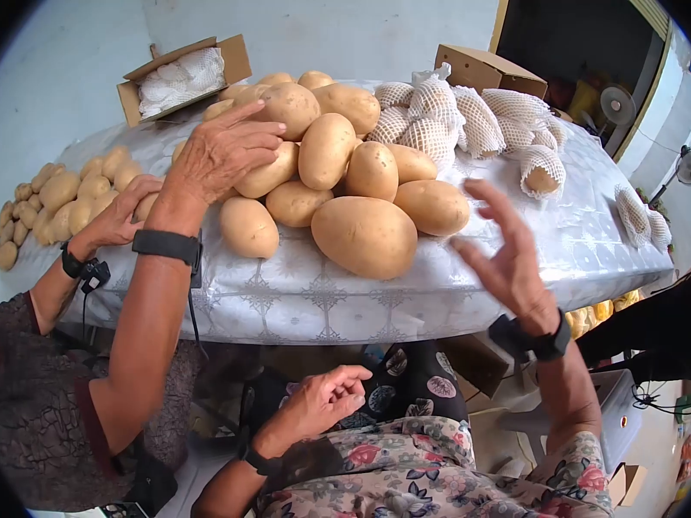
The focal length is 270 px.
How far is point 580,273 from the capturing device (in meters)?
0.32

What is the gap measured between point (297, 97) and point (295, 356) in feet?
3.05

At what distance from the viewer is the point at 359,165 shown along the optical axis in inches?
11.44

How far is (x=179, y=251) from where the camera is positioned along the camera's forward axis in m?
0.21

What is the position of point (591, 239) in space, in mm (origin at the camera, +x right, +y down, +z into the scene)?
(484, -44, 353)

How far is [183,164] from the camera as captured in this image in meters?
0.22

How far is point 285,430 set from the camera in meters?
0.24

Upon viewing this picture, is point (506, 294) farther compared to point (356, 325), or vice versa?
point (356, 325)

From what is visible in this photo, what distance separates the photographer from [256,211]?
310mm

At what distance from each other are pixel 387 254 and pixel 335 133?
0.515 feet

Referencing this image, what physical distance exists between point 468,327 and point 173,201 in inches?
16.15

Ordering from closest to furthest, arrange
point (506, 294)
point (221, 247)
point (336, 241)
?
point (506, 294)
point (336, 241)
point (221, 247)

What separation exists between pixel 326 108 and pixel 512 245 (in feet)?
1.03

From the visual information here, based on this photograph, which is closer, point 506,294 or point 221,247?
point 506,294

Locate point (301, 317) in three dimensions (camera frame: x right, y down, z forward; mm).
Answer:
(-58, 77, 342)

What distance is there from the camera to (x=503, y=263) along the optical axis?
207 millimetres

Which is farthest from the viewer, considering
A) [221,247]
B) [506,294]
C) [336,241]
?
[221,247]

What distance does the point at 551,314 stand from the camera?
20.0cm

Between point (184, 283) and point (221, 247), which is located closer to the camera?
point (184, 283)

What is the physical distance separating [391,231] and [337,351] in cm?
80.5

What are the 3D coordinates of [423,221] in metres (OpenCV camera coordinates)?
(0.095, -0.046, 0.314)

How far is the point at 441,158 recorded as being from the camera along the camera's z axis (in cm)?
39.5

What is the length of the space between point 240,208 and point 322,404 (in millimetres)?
252
